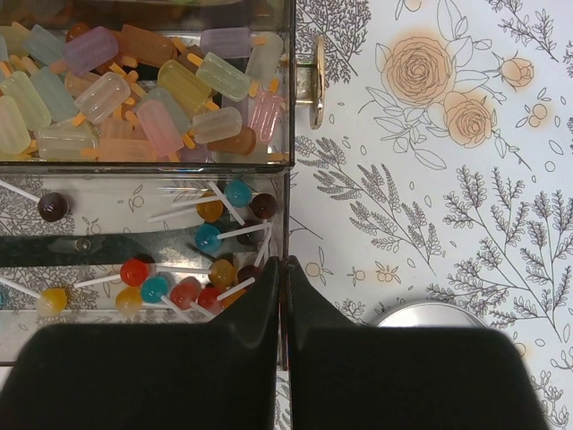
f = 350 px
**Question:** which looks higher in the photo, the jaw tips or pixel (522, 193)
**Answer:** Pixel (522, 193)

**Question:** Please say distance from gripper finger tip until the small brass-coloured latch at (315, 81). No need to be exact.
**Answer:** Roughly 9 centimeters

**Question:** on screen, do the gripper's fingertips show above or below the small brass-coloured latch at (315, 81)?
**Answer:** Below

